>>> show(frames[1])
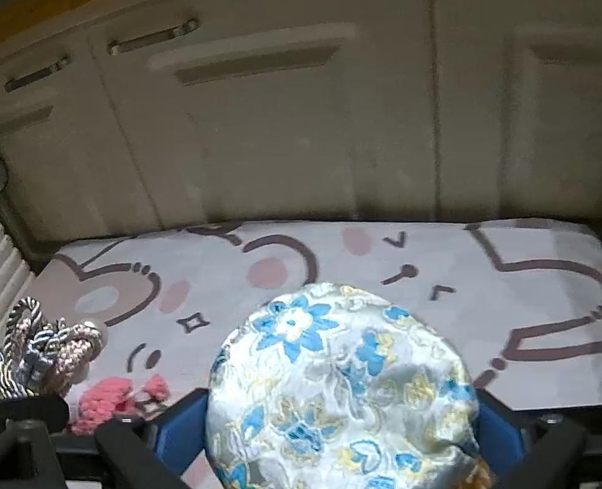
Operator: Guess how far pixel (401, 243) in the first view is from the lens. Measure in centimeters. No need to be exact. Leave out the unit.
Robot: 49
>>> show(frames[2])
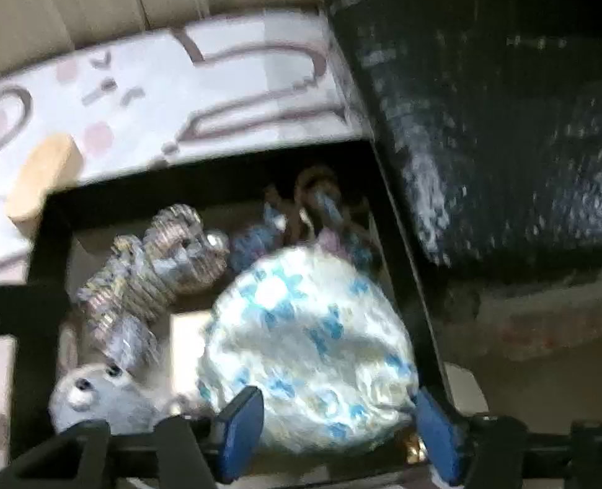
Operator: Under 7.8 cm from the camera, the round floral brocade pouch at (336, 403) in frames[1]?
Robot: nope
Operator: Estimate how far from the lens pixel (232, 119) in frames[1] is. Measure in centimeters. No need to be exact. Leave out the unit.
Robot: 48
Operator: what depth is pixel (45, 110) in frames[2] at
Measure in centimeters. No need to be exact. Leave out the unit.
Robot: 41
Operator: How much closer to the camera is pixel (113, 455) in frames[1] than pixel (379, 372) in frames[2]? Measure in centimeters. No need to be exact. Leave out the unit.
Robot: 10
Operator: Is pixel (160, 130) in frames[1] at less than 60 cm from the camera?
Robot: yep
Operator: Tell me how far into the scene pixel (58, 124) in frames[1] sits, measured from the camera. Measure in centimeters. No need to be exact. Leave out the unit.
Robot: 51
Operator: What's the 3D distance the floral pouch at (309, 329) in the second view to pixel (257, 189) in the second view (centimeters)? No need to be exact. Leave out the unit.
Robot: 11
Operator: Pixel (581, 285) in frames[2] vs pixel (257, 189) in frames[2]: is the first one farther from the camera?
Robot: nope
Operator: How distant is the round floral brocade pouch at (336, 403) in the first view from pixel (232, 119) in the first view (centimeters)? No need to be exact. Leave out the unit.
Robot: 41
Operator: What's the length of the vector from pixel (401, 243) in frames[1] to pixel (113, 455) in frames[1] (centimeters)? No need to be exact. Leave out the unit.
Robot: 44
